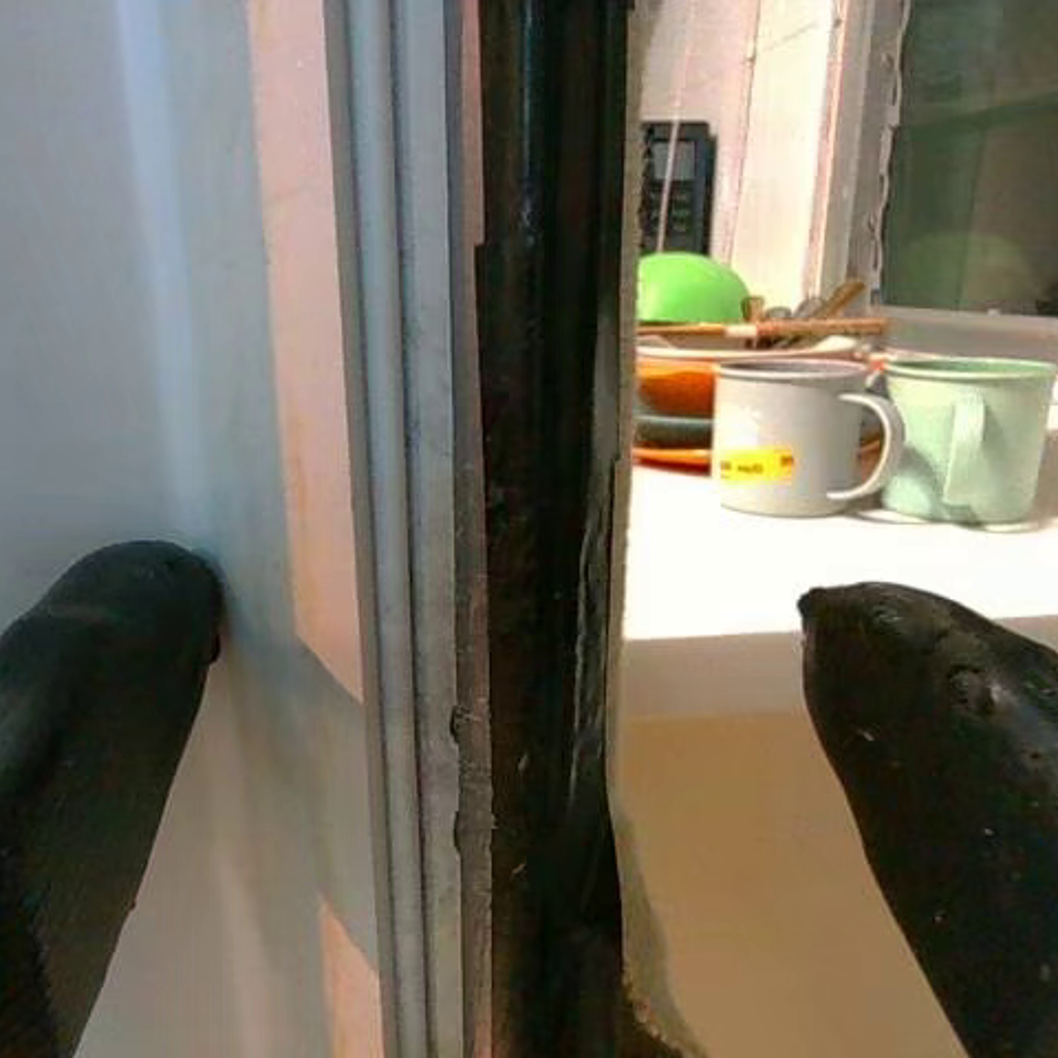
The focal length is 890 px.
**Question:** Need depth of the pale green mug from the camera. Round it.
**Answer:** 18 inches

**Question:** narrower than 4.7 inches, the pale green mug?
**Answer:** yes

